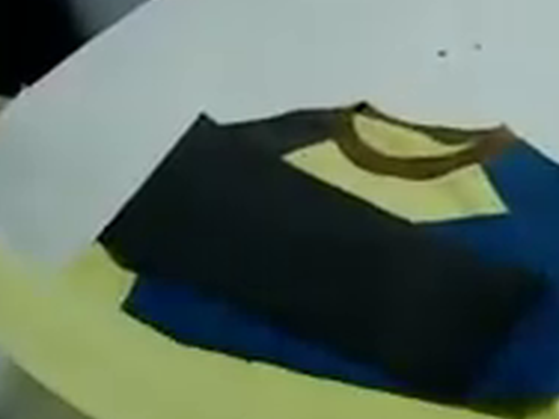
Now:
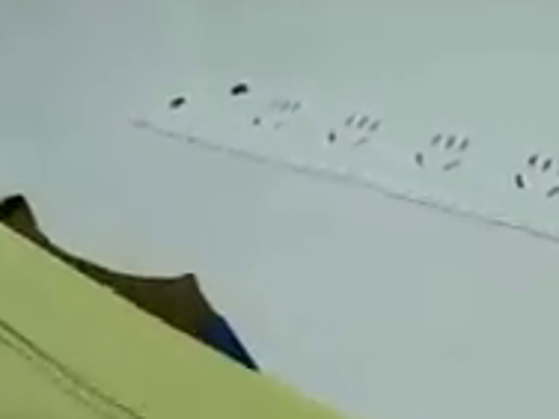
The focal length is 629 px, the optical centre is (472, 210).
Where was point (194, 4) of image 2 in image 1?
[404, 0]
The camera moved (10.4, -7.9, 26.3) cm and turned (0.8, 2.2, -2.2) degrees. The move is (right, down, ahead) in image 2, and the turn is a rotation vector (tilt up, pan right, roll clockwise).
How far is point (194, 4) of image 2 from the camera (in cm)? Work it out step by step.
In image 1: (404, 0)
Lens distortion: too large to triangulate
Depth by eye ≈ 39.1 cm
